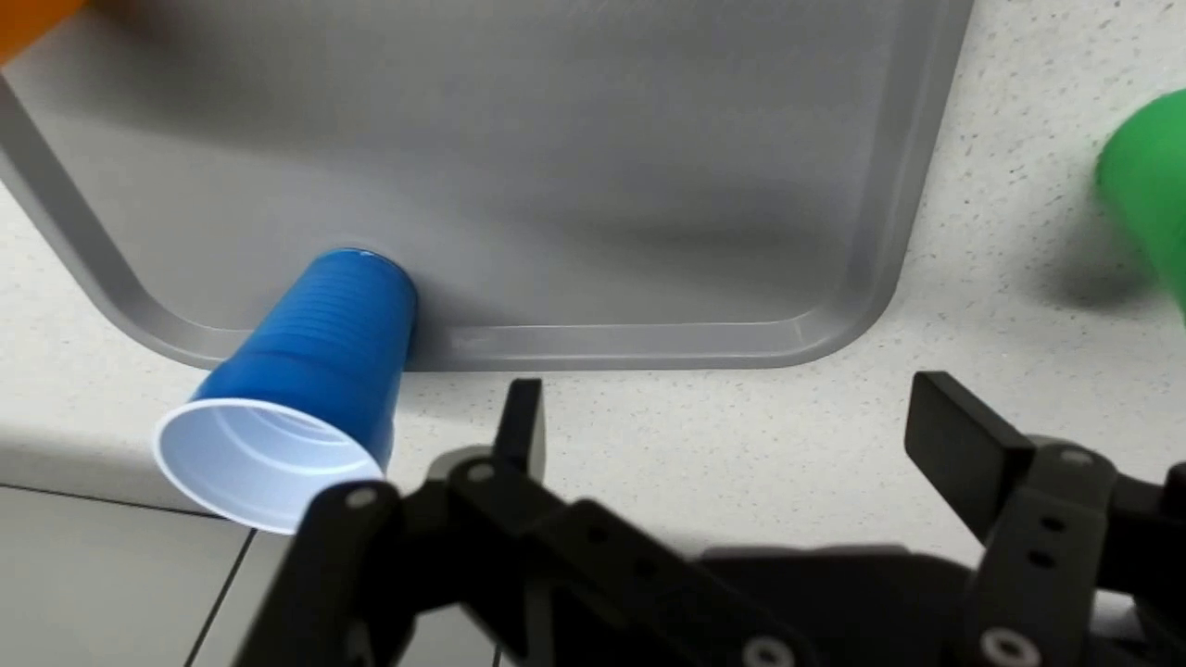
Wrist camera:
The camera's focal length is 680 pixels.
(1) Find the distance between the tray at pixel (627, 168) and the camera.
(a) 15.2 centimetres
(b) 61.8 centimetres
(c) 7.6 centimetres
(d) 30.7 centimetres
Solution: (d)
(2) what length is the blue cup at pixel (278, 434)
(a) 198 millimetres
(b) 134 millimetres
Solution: (b)
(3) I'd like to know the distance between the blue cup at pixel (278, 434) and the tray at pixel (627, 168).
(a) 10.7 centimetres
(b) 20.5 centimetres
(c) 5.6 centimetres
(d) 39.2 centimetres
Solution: (b)
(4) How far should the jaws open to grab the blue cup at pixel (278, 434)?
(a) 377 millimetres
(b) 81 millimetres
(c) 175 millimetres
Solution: (b)
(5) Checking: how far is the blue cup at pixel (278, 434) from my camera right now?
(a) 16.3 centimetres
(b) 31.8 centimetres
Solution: (b)
